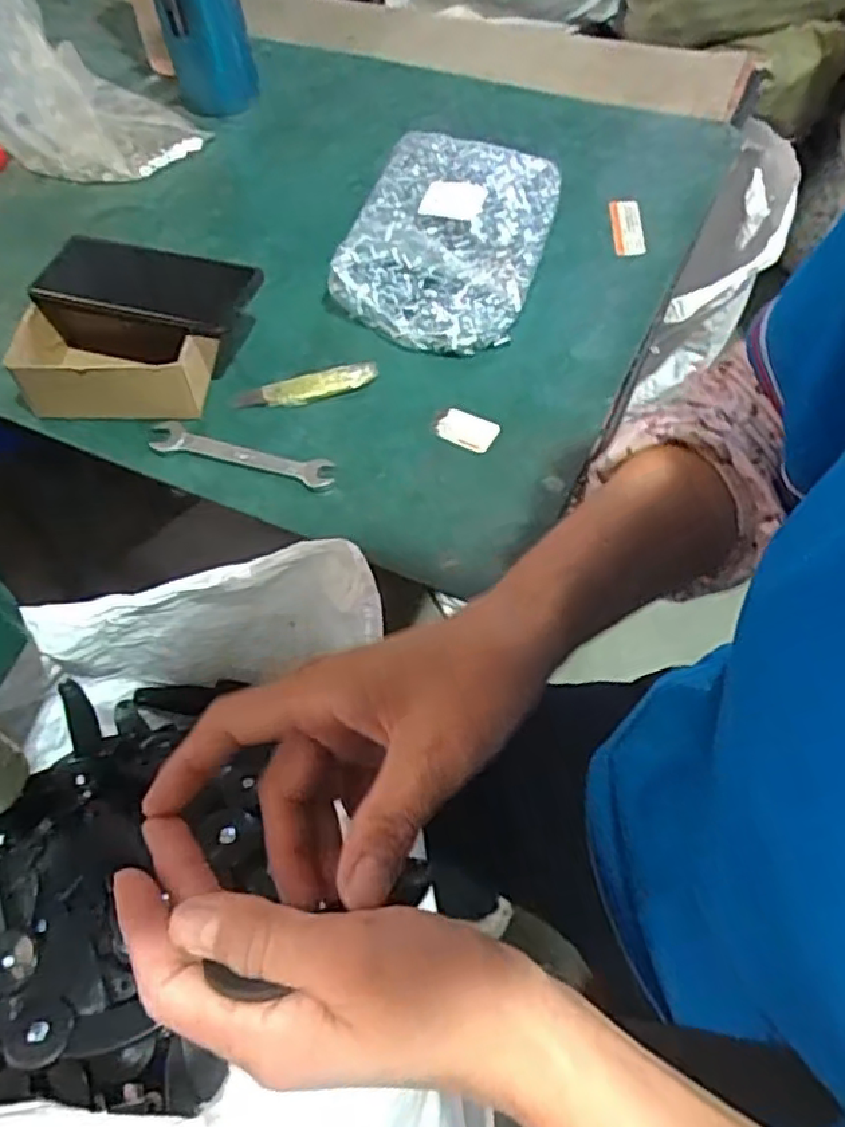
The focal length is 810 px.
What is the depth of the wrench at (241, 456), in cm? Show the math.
Edge pixels: (149, 433), (334, 478)
True size across the view: about 13.5 cm
Size in the image = sqrt((334 - 149)^2 + (478 - 433)^2) = 190 px
Depth = focal length * true size / size in the image = 810 * 13.5 / 190 = 57.6 cm
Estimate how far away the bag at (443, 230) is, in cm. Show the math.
Edge pixels: (479, 141), (408, 350)
True size across the view: about 18.8 cm
Size in the image = sqrt((479 - 408)^2 + (350 - 141)^2) = 221 px
Depth = focal length * true size / size in the image = 810 * 18.8 / 221 = 68.9 cm
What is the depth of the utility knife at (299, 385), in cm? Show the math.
Edge pixels: (237, 407), (378, 370)
True size across the view: about 11.1 cm
Size in the image = sqrt((378 - 237)^2 + (407 - 370)^2) = 146 px
Depth = focal length * true size / size in the image = 810 * 11.1 / 146 = 61.6 cm
